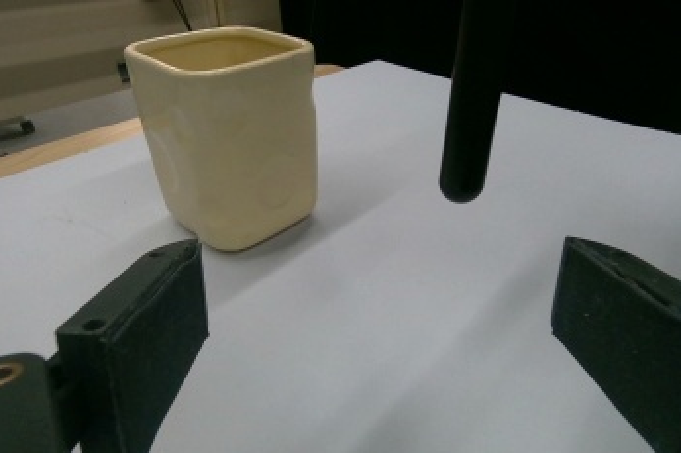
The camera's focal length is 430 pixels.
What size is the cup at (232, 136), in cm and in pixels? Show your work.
Actual size: about 13.3 cm
Endpoints: (215, 30), (251, 245)
Apparent size = sqrt((251 - 215)^2 + (245 - 30)^2) = 218 px
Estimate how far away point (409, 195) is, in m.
0.315
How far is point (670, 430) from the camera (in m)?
0.069
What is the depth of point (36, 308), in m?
0.224
